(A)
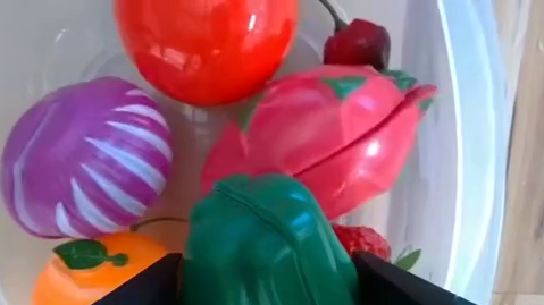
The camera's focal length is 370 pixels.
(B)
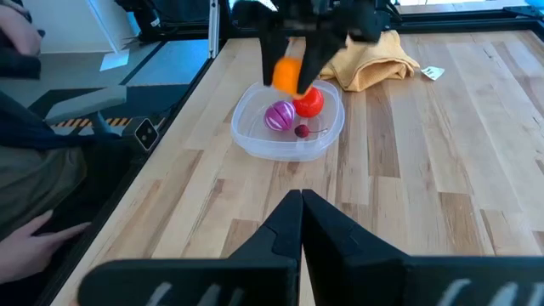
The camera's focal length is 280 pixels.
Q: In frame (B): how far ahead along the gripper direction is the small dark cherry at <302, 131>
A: 32.7 cm forward.
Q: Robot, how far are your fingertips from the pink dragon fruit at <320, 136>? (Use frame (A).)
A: The gap is 4.1 cm.
